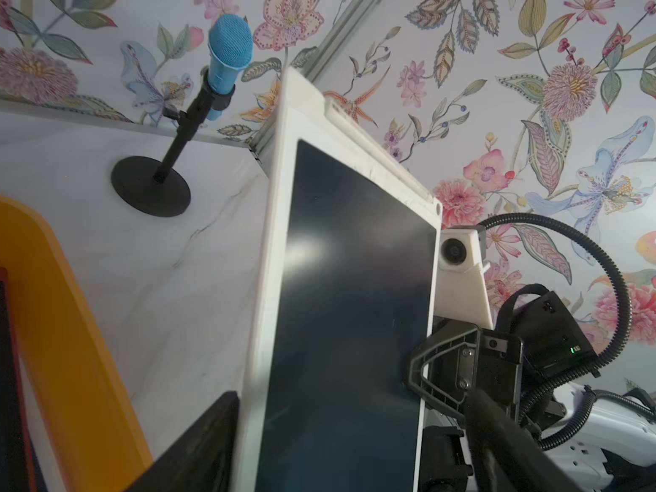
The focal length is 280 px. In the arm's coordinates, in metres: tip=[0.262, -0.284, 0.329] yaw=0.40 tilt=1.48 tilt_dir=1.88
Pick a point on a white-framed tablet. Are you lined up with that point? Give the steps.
White-framed tablet: at (332, 416)
Where the gripper would land if lowered vertically: (307, 436)
Error right in the picture ≈ 0.011 m
Error up in the picture ≈ 0.011 m
Picture right, in the arm's axes = (cos(yaw), sin(yaw)) = (cos(0.40), sin(0.40)) = (0.921, 0.389)
Picture up, in the arm's axes = (-sin(yaw), cos(yaw)) = (-0.389, 0.921)
Move = error right * picture right + error up * picture up = 0.011 * (0.921, 0.389) + 0.011 * (-0.389, 0.921) = (0.006, 0.014) m
Target = tip + move = (0.262, -0.284) + (0.006, 0.014) = (0.268, -0.270) m
Distance to move = sqrt(0.006^2 + 0.014^2) = 0.015 m
Lined up (within 0.02 m)? 0.015 < 0.02, so yes
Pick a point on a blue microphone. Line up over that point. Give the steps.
Blue microphone: at (228, 37)
Where the gripper would land if lowered vertically: (307, 436)
Error right in the picture ≈ -0.169 m
Error up in the picture ≈ 0.332 m
Picture right, in the arm's axes = (cos(yaw), sin(yaw)) = (cos(0.40), sin(0.40)) = (0.921, 0.389)
Picture up, in the arm's axes = (-sin(yaw), cos(yaw)) = (-0.389, 0.921)
Move = error right * picture right + error up * picture up = -0.169 * (0.921, 0.389) + 0.332 * (-0.389, 0.921) = (-0.285, 0.240) m
Target = tip + move = (0.262, -0.284) + (-0.285, 0.240) = (-0.023, -0.044) m
Distance to move = sqrt((-0.285)^2 + 0.240^2) = 0.373 m
Lined up to begin with (within 0.02 m)? 0.373 >= 0.02, so no
